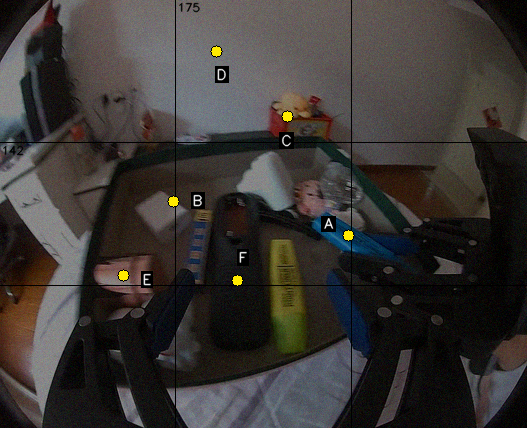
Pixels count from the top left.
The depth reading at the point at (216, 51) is 77.2 centimetres.
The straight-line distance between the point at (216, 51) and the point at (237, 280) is 111.0 centimetres.
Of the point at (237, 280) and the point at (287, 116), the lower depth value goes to the point at (237, 280).
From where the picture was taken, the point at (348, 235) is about 15.6 centimetres away.
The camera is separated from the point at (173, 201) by 19.9 centimetres.
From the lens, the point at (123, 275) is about 11.5 centimetres away.
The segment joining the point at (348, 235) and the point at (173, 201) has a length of 17.2 centimetres.
